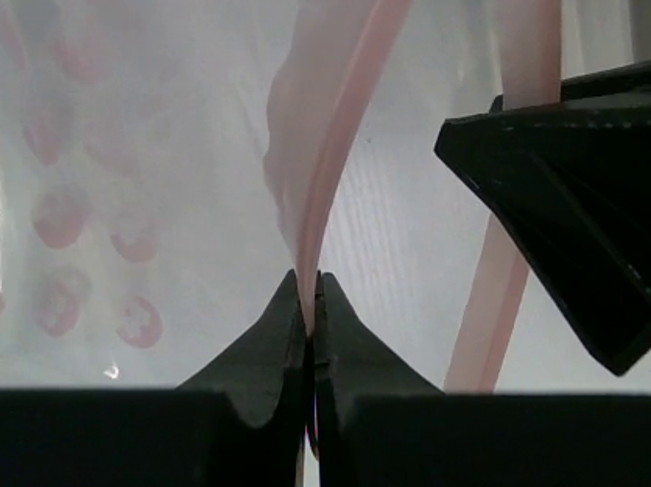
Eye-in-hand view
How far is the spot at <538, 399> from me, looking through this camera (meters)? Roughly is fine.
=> About 0.03 m
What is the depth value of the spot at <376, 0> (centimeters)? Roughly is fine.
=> About 26 cm
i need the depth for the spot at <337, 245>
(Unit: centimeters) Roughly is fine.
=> About 29 cm
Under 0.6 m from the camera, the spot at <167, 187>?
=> Yes
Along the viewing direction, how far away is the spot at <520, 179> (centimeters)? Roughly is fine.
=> About 15 cm
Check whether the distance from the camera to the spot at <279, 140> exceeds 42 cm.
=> No
